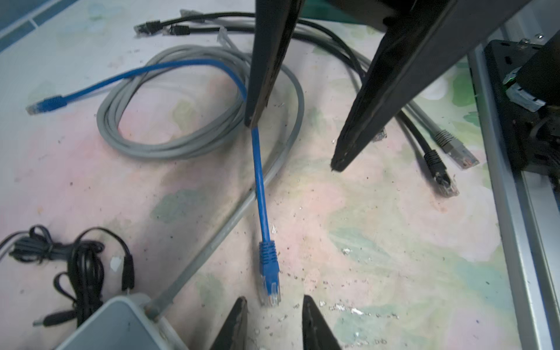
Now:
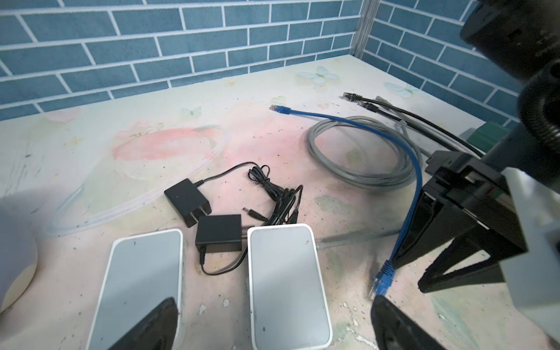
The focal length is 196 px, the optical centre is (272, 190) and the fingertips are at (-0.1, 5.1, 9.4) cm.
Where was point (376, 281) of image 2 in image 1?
[262, 279]
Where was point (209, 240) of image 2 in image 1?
out of view
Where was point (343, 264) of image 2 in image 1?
[221, 281]
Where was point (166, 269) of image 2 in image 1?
out of view
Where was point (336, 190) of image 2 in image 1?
[176, 179]
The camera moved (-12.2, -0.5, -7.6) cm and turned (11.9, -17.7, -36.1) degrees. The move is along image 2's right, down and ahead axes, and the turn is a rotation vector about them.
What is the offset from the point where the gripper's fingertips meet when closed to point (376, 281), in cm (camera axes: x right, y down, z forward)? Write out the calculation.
Match in image 1: (262, 279)
Lens distortion: small
Without the rotation = (262, 279) rotated by (-11.9, 17.7, 36.1) degrees = (252, 322)
Disparity in x = 252 - 376 = -124 px
Pixels from centre = 252 - 272 = -20 px
Depth = (focal length × move right - pixels from centre × move ahead) / disparity = (196 × (-12.2) - (-20) × (-7.6)) / (-124) = (-2391.2 - 152) / (-124) = -2543.2 / (-124) = 20.5 cm
Right of the camera ≈ 10.9 cm
Down from the camera ≈ 8.8 cm
From the fingertips = (right, down, depth) - fingertips = (10.9, 8.8, 20.5) - (-0.1, 5.1, 9.4) = (11.0, 3.7, 11.1) cm
Would the fingertips close on that exact spot? no
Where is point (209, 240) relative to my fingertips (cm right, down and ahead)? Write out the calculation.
Match in image 1: out of view, so can't triangulate
Depth by eye ≈ 21.3 cm
Right of the camera ≈ -6.8 cm
Down from the camera ≈ 4.9 cm
From the fingertips = (right, down, depth) - fingertips = (-6.8, 4.9, 21.3) - (-0.1, 5.1, 9.4) = (-6.7, -0.2, 11.9) cm
Would the fingertips close on that exact spot? no
